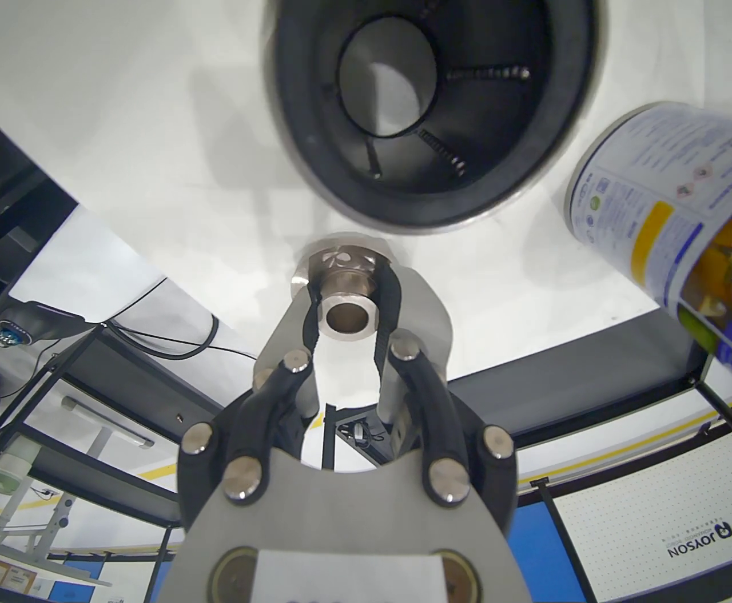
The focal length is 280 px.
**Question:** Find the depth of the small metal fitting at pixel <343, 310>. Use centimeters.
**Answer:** roughly 12.2 centimeters

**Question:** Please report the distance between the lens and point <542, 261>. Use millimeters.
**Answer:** roughly 136 millimeters

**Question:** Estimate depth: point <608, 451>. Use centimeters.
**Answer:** roughly 173.9 centimeters

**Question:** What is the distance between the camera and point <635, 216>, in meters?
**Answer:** roughly 0.083 meters

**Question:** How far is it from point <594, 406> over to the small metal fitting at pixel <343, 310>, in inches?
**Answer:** roughly 31.7 inches

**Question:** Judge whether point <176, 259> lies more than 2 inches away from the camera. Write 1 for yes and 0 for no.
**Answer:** 1

